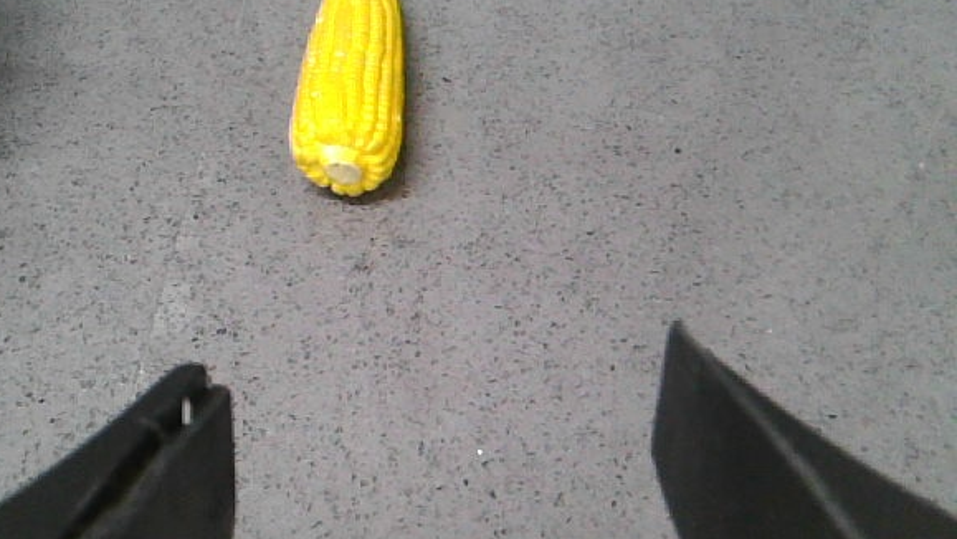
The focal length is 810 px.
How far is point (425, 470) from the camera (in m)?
0.295
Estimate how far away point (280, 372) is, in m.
0.322
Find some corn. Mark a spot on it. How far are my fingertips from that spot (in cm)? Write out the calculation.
Where the fingertips would meet: pixel (443, 415), depth: about 11.7 cm
Corn: pixel (346, 128), depth: about 35.6 cm
Forward = object depth - fingertip depth = 35.6 - 11.7 = 23.9 cm
Right of the fingertips: about -3.7 cm
Down from the fingertips: about -6.0 cm
Distance = sqrt(forward^2 + right^2 + down^2) = sqrt(23.9^2 + (-3.7)^2 + (-6.0)^2) = 24.9 cm
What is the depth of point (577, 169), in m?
0.398
